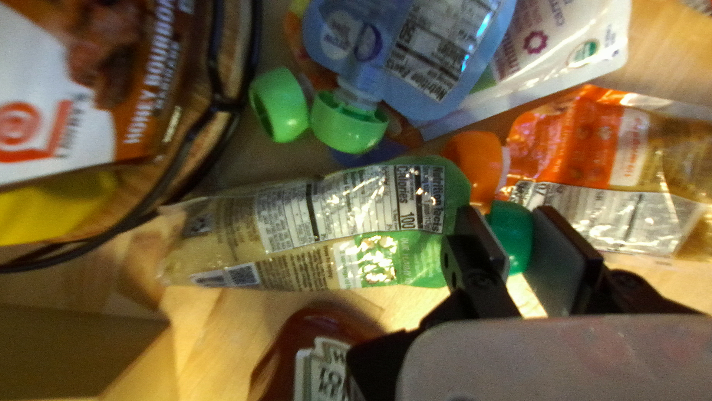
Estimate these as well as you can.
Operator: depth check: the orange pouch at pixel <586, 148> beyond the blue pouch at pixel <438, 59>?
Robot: yes
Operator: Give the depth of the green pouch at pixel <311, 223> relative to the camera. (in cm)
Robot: 17.0
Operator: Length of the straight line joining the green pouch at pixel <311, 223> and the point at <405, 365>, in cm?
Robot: 10.1
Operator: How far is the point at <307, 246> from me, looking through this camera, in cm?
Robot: 17.5
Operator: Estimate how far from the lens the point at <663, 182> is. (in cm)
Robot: 16.4
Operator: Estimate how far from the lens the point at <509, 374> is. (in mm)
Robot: 70
